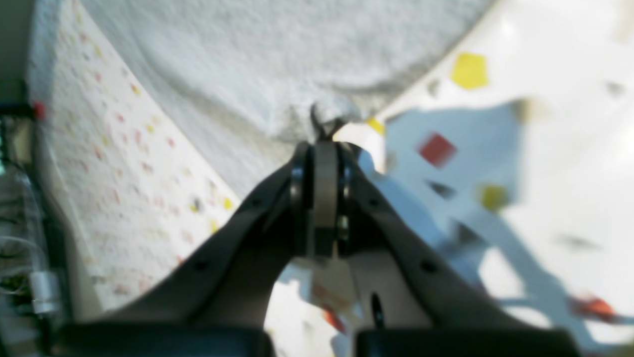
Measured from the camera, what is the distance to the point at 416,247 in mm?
69

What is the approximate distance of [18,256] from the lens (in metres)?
0.498

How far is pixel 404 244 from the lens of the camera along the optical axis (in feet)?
0.228

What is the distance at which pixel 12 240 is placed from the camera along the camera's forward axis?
0.498 metres

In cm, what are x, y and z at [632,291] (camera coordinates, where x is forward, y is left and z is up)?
(7.9, -9.7, -3.5)

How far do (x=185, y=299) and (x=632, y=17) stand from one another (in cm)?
13.4

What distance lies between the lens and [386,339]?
0.039 metres

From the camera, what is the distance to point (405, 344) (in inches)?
1.54

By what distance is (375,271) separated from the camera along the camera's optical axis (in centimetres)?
7.9

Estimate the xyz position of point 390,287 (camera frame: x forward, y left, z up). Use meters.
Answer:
(0.069, -0.019, -0.028)

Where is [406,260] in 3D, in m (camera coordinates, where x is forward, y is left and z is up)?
(0.065, -0.021, -0.020)

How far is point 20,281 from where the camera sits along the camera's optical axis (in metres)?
0.489

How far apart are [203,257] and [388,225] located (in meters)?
0.049

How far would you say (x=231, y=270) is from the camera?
0.209 ft

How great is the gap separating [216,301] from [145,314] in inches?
0.50
